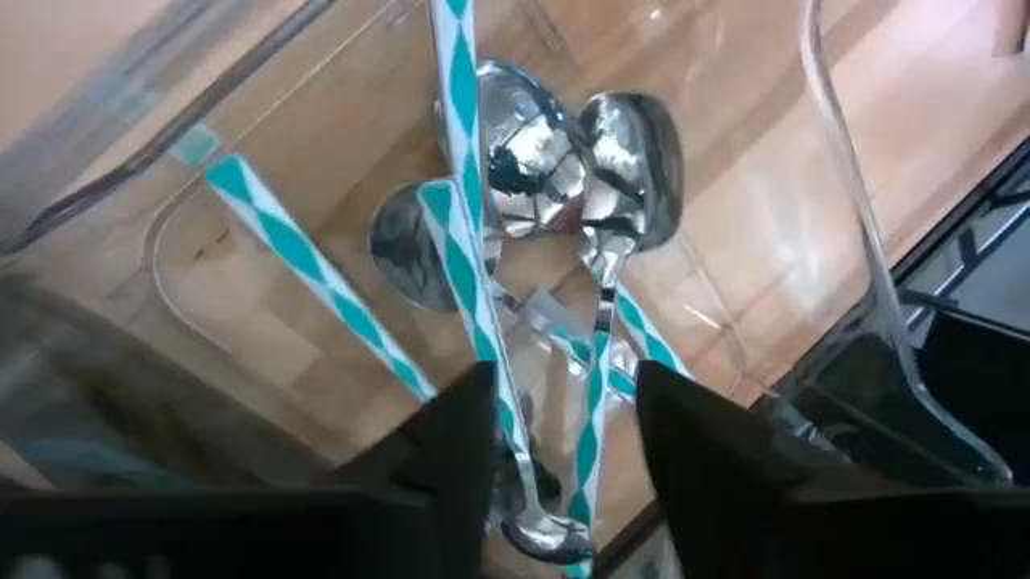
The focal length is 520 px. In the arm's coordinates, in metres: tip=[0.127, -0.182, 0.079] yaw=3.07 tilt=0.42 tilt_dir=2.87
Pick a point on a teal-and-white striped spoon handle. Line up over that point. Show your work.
Teal-and-white striped spoon handle: pixel (234, 179)
Going straight down, the gripper lands at: (464, 271)
Offset right in the image ≈ -0.061 m
Offset up in the image ≈ 0.033 m
Image right, in the arm's axes = (cos(yaw), sin(yaw)) = (cos(3.07), sin(3.07)) = (-0.997, 0.072)
Image up, in the arm's axes = (-sin(yaw), cos(yaw)) = (-0.072, -0.997)
Move = offset right × image right + offset up × image up = -0.061 × (-0.997, 0.072) + 0.033 × (-0.072, -0.997) = (0.058, -0.037) m
Target = tip + move = (0.127, -0.182) + (0.058, -0.037) = (0.185, -0.219) m
Distance to move = √(0.058² + (-0.037)²) = 0.069 m
Lined up before moving (within 0.02 m)? 0.069 ≥ 0.02, so no
